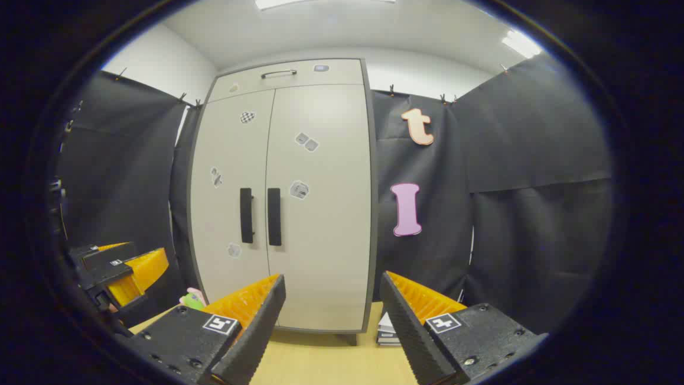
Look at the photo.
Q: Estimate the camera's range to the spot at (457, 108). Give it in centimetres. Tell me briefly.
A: Depth: 95.0 cm.
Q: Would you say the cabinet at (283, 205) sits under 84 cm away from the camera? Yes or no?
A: yes
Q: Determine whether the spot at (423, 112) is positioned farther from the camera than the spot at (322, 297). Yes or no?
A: yes
